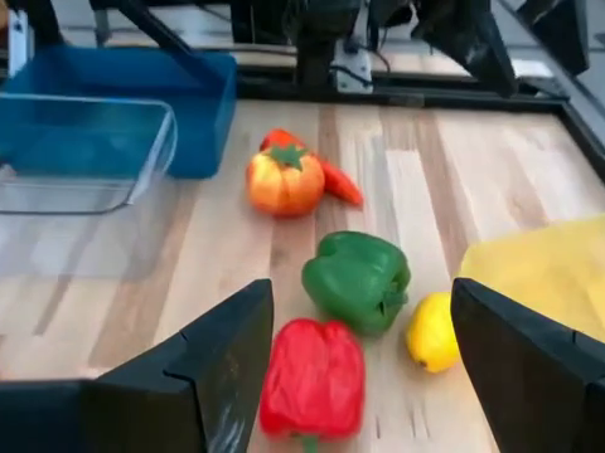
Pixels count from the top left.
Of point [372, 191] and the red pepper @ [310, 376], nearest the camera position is the red pepper @ [310, 376].
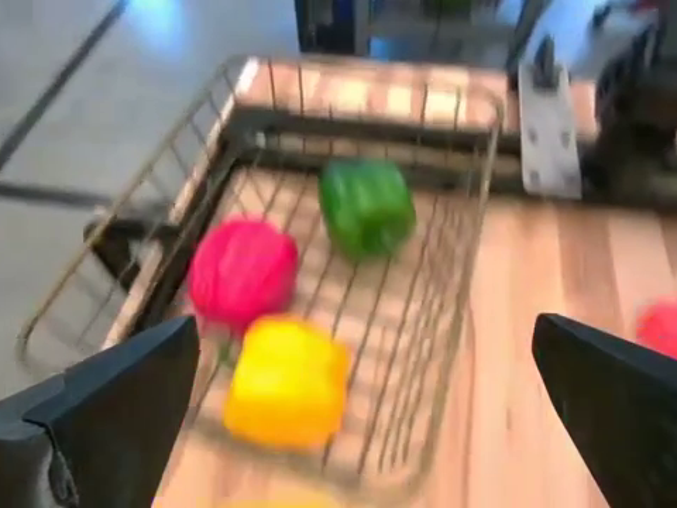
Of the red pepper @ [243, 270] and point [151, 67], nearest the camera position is the red pepper @ [243, 270].
